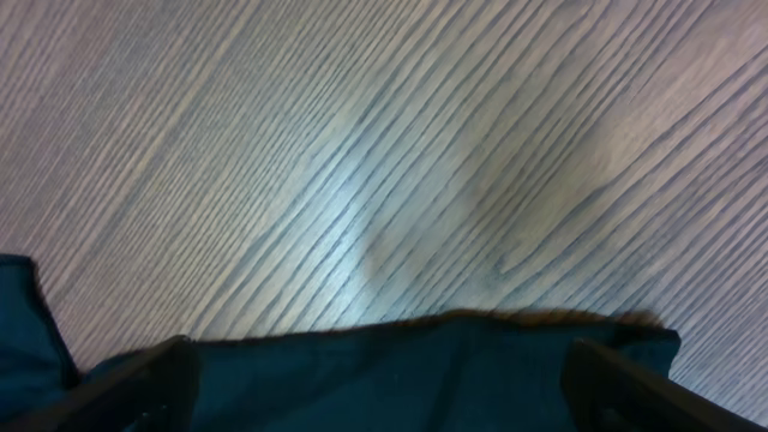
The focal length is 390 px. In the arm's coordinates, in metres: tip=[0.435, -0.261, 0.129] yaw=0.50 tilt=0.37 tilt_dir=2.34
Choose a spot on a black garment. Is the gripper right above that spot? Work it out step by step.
Black garment: pixel (451, 373)
Going straight down, the gripper lands at: (405, 258)
Error right in the picture ≈ 0.028 m
Error up in the picture ≈ -0.068 m
Picture right, in the arm's axes = (cos(yaw), sin(yaw)) = (cos(0.50), sin(0.50)) = (0.878, 0.479)
Picture up, in the arm's axes = (-sin(yaw), cos(yaw)) = (-0.479, 0.878)
Move = error right × picture right + error up × picture up = 0.028 × (0.878, 0.479) + (-0.068) × (-0.479, 0.878) = (0.057, -0.046) m
Target = tip + move = (0.435, -0.261) + (0.057, -0.046) = (0.492, -0.307) m
Distance to move = √(0.057² + (-0.046)²) = 0.073 m
Lined up (within 0.02 m)? 0.073 ≥ 0.02, so no
